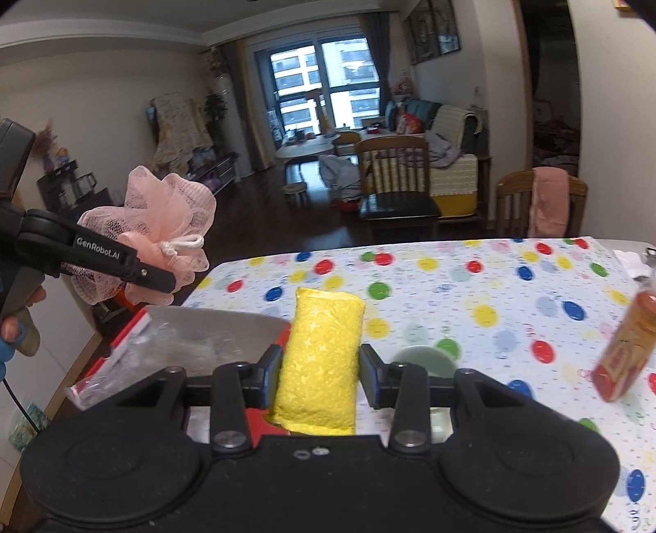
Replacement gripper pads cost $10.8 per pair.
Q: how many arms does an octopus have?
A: An octopus has eight arms.
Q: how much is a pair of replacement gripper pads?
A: $10.8 per pair
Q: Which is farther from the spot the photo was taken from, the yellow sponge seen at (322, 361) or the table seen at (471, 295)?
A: The table.
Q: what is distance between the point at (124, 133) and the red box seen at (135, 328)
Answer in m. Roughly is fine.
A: About 3.1 m.
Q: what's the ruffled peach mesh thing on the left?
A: A mesh bath pouf
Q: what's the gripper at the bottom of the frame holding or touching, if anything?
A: It's holding a yellow, sponge-like block between its jaws.
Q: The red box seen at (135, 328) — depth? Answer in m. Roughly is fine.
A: About 0.4 m.
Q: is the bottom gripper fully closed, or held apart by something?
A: Held apart by an object
